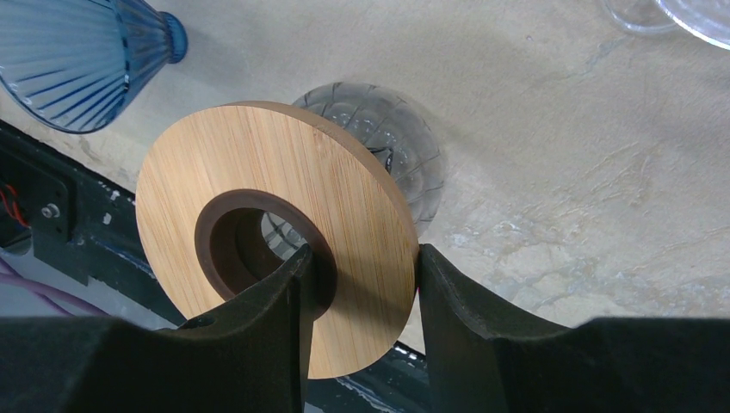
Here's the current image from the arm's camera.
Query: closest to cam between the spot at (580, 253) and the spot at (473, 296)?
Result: The spot at (473, 296)
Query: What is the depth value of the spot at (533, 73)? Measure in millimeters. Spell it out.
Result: One hundred ninety-five millimetres
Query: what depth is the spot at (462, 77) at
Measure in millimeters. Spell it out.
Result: Two hundred six millimetres
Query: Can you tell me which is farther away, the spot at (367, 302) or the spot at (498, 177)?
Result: The spot at (498, 177)
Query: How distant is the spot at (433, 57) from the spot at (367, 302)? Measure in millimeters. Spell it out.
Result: One hundred forty-two millimetres
